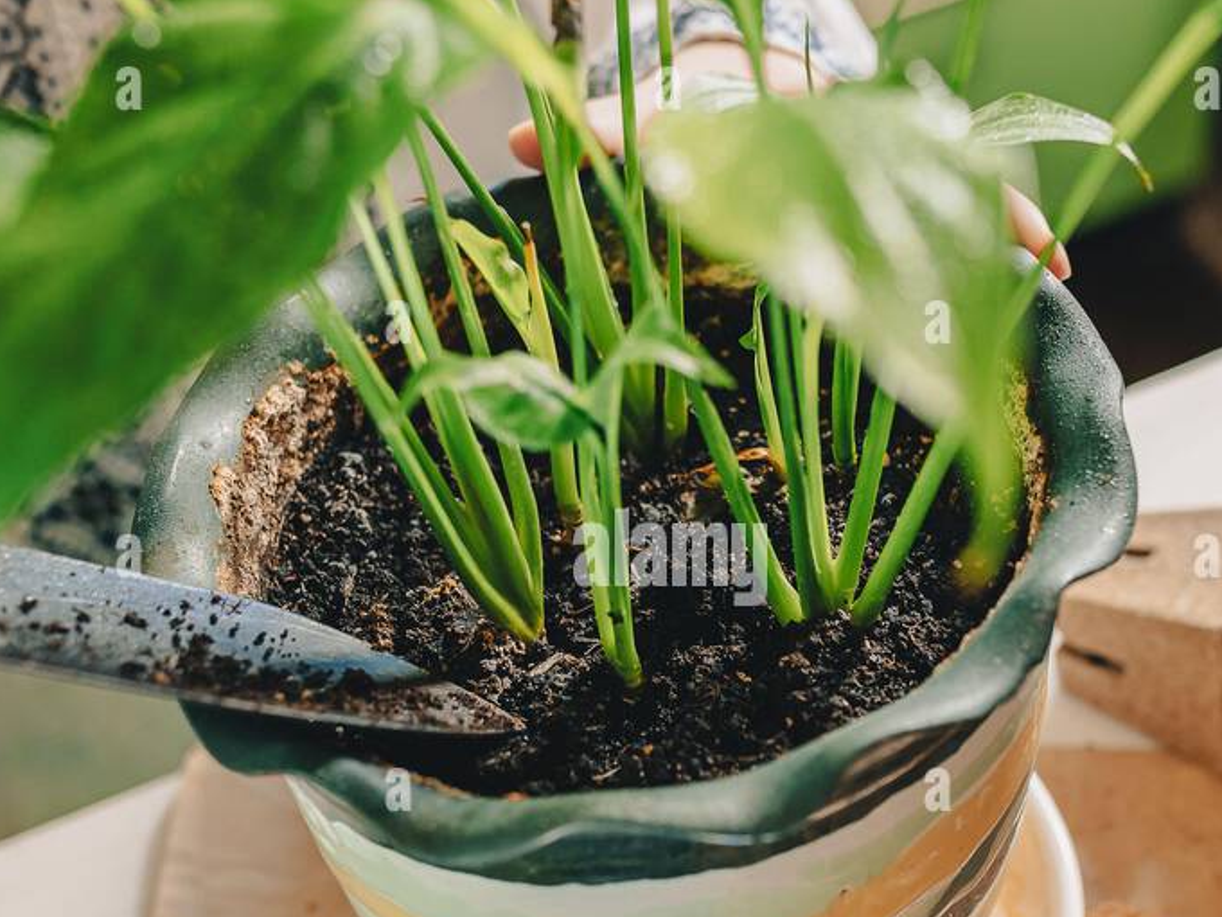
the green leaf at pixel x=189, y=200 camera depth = 44.5 centimetres
